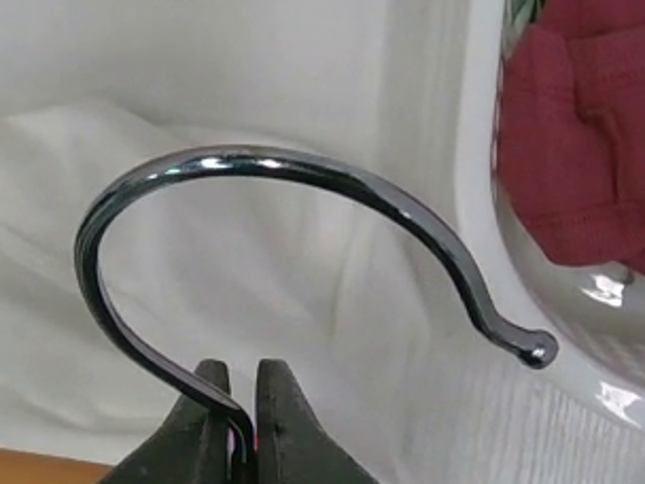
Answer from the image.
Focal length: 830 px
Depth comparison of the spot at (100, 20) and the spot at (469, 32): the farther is the spot at (100, 20).
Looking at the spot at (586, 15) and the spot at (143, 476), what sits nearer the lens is the spot at (143, 476).
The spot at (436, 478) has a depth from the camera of 12.1 inches.
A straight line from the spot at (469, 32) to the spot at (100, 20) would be 6.4 inches long.
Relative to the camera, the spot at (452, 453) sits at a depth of 12.1 inches.
